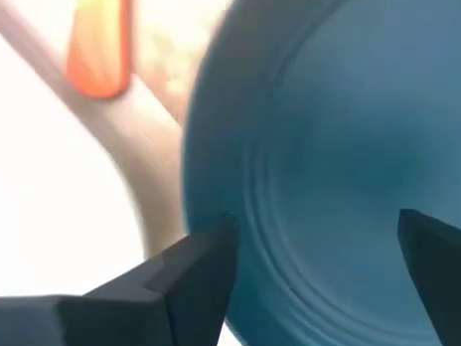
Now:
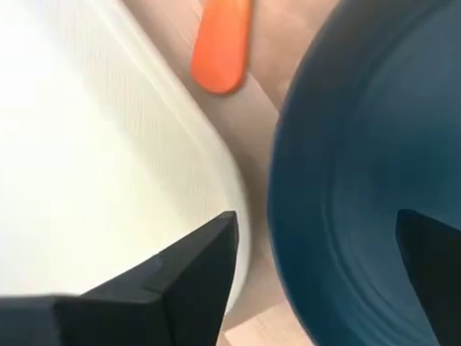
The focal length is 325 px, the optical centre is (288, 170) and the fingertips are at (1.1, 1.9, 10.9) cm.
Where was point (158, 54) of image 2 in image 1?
[21, 58]
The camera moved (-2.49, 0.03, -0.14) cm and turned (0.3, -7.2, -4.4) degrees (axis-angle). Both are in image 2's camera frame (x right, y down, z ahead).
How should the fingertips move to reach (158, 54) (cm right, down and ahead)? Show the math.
Match in image 1: (21, 58)
Lens distortion: small
With the camera's turn undone = (21, 58) rotated by (-0.3, 7.2, 4.4) degrees = (92, 52)
Parallax in x = 92 - 158 = -66 px
Pixels from centre = 92 - 288 = -196 px
Depth = (focal length · move right - pixels from centre · move ahead) / parallax = (325 · (-2.49) - (-196) · (-0.14)) / (-66) = (-809.25 - 27.44) / (-66) = -836.69 / (-66) = 12.7 cm
Right of the camera = (x - centre x) · depth / focal length = (158 - 288) · 12.7 / 325 = -5.1 cm
Down from the camera = (y - centre y) · depth / focal length = (54 - 170) · 12.7 / 325 = -4.5 cm
Offset = (right, down, depth) - fingertips = (-5.1, -4.5, 12.7) - (1.1, 1.9, 10.9) = (-6.2, -6.4, 1.8) cm
Between the fingers? no
